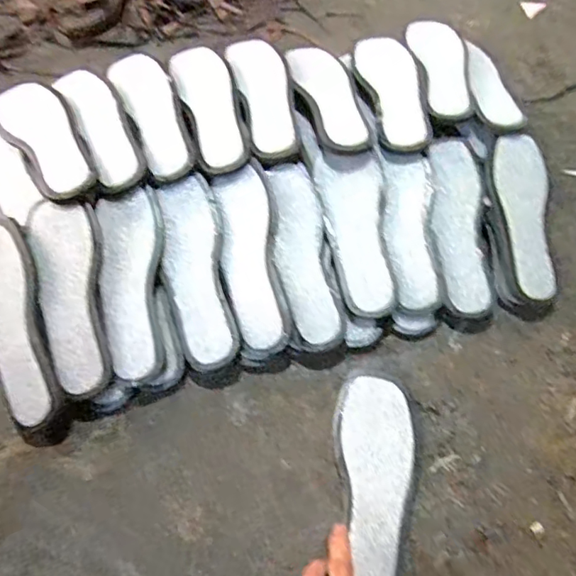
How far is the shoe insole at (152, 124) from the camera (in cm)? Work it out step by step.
Endpoints: (129, 56), (183, 176)
Physical size: about 16.7 cm
Size in pixels = sqrt((183 - 129)^2 + (176 - 56)^2) = 132 px
Focal length: about 510 px
Distance from the camera = focal length * physical size / size in pixels = 510 * 16.7 / 132 = 64.5 cm
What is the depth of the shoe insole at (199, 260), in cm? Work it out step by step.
Endpoints: (177, 180), (211, 370)
Physical size: about 21.9 cm
Size in pixels = sqrt((211 - 177)^2 + (370 - 180)^2) = 193 px
Distance from the camera = focal length * physical size / size in pixels = 510 * 21.9 / 193 = 57.9 cm
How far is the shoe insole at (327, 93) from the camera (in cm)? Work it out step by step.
Endpoints: (304, 48), (356, 151)
Physical size: about 15.3 cm
Size in pixels = sqrt((356 - 304)^2 + (151 - 48)^2) = 115 px
Distance from the camera = focal length * physical size / size in pixels = 510 * 15.3 / 115 = 67.9 cm
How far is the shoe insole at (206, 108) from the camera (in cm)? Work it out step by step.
Endpoints: (189, 48), (233, 170)
Physical size: about 16.6 cm
Size in pixels = sqrt((233 - 189)^2 + (170 - 48)^2) = 130 px
Distance from the camera = focal length * physical size / size in pixels = 510 * 16.6 / 130 = 65.1 cm
